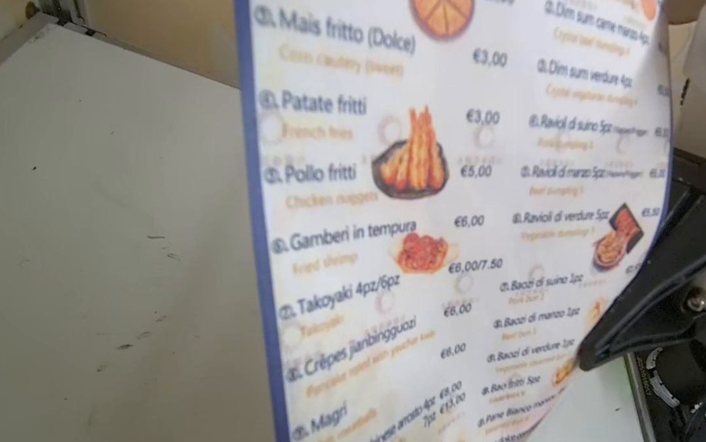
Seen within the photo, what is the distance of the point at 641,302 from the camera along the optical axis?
0.156 meters

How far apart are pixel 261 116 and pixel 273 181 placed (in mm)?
12

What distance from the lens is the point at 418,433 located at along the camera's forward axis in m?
0.132

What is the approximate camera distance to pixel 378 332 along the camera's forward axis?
11.3cm

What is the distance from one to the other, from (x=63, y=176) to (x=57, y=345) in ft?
0.512

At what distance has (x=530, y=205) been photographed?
0.425 feet

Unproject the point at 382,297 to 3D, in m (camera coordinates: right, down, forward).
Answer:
(0.008, 0.019, 0.112)

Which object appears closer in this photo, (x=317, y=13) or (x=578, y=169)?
(x=317, y=13)

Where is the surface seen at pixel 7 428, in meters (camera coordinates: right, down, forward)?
(-0.219, 0.127, 0.305)

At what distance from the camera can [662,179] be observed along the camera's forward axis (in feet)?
0.479

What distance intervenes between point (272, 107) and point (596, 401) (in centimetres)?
46.2

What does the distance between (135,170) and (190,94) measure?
12.1cm

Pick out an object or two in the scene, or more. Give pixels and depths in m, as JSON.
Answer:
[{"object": "navy-bordered Dim Sum Inn menu", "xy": [407, 178], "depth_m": 0.109}]

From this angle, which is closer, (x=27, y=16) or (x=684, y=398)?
(x=684, y=398)

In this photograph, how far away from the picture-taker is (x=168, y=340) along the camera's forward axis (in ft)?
1.182

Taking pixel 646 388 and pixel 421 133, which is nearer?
pixel 421 133

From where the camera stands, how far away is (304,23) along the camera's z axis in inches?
3.46

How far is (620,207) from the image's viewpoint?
143 mm
